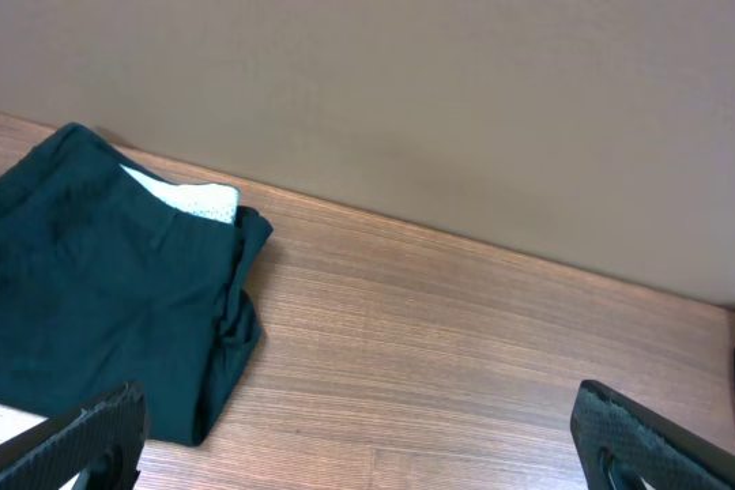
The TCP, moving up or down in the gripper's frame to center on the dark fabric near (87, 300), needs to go 15.2 cm down.
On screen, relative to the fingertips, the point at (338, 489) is lower.
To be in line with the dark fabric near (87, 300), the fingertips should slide 25.6 cm left.
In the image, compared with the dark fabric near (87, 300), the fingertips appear lower.
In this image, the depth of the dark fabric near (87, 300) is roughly 40.8 cm.
